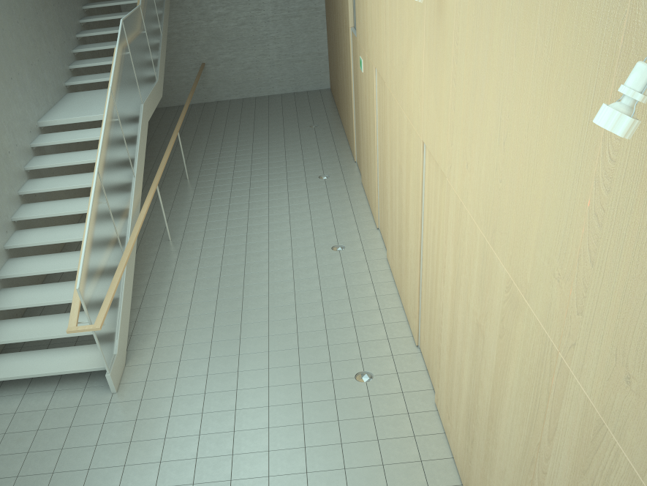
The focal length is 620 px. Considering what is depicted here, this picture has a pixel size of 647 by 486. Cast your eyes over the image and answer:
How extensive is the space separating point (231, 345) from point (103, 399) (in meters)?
1.49

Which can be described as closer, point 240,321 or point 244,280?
point 240,321

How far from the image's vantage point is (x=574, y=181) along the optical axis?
2624 millimetres

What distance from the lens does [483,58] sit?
385cm

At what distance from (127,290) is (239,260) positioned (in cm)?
193

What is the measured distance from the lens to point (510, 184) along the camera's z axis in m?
3.40

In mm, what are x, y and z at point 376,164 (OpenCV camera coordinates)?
(707, -980, 9037)

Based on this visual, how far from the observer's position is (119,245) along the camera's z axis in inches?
290

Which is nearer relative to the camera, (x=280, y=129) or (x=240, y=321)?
(x=240, y=321)

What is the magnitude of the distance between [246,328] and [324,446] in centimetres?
229

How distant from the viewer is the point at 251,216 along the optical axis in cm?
1026

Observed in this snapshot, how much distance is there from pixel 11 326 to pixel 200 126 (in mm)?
9067

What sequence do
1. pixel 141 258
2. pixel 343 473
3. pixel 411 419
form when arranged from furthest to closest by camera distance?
pixel 141 258 → pixel 411 419 → pixel 343 473

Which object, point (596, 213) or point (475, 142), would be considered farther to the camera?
point (475, 142)

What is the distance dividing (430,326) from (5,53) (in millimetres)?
6903

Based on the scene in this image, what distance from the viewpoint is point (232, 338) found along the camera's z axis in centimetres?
699

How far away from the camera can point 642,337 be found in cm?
206

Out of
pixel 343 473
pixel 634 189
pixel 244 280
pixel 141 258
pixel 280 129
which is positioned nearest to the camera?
pixel 634 189

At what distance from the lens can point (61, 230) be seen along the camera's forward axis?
812 cm

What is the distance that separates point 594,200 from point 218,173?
10320mm

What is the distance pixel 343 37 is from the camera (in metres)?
12.6

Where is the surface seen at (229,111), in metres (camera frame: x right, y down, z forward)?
(-2.23, -2.94, 16.39)

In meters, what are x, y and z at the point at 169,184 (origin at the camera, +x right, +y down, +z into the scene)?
(-2.77, -0.98, 11.97)
